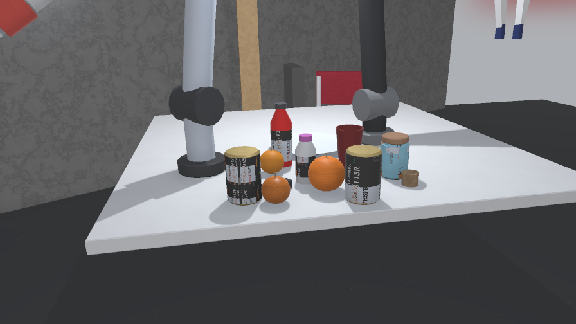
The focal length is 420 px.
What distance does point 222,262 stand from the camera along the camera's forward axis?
2.14 meters

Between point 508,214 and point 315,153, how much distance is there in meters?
2.11

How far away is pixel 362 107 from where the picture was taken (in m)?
1.27

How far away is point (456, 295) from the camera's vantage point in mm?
1846

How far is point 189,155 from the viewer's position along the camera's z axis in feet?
3.44

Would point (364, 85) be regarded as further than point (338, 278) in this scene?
No

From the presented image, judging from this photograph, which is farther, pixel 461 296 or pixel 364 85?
pixel 461 296

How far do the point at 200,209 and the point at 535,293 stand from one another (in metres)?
1.68

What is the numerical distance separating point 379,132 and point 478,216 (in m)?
1.63

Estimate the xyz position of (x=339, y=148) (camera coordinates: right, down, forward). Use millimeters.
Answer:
(128, -33, 1039)

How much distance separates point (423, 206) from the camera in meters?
0.85

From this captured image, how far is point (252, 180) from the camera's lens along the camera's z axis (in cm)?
85.8

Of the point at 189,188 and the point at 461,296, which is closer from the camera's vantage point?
the point at 189,188

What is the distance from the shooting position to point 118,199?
36.10 inches

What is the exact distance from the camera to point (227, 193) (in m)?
0.88

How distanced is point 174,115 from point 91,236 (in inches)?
15.26

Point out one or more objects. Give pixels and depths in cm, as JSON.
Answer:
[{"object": "can", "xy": [243, 175], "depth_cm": 84.7}, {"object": "jar", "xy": [394, 155], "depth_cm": 96.9}, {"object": "cylinder", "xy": [410, 178], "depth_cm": 94.2}]

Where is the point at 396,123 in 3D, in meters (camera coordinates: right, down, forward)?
(0.402, -0.143, 1.545)
